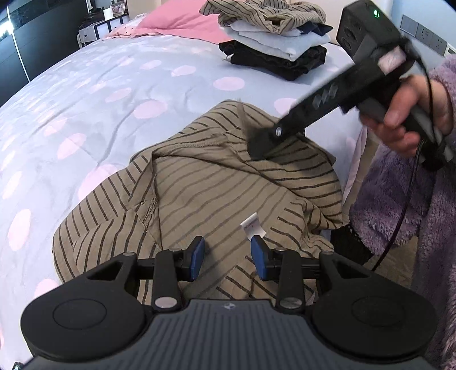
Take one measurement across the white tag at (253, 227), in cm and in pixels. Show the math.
Actual size ≈ 1.5 cm
Endpoints: (244, 232), (260, 224)
Size in pixels = √((260 − 244)² + (232 − 224)²) = 18 px
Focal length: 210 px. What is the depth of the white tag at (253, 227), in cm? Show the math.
Depth = focal length × actual size ÷ size in pixels = 210 × 1.5 ÷ 18 = 17.5 cm
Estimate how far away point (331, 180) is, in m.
0.212
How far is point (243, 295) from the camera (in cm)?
15.5
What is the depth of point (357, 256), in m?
0.307
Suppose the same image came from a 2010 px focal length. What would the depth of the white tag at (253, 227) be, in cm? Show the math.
Depth = focal length × actual size ÷ size in pixels = 2010 × 1.5 ÷ 18 = 167.5 cm
